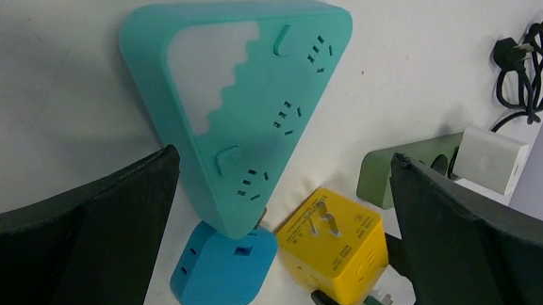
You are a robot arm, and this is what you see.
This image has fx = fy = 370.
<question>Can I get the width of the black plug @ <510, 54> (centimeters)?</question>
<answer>To fit around the black plug @ <510, 54>, the fingers should spread 3.9 cm.</answer>
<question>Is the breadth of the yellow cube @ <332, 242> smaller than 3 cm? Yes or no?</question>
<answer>No.</answer>
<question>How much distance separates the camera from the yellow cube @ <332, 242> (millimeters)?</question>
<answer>Relative to the camera, the yellow cube @ <332, 242> sits at a depth of 261 mm.</answer>
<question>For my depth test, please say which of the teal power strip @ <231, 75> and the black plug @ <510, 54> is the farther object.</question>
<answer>Between the black plug @ <510, 54> and the teal power strip @ <231, 75>, the one that lies farther from the camera is the black plug.</answer>
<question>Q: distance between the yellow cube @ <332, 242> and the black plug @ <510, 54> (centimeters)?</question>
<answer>Going straight from the yellow cube @ <332, 242> to the black plug @ <510, 54> covers 34.9 cm.</answer>
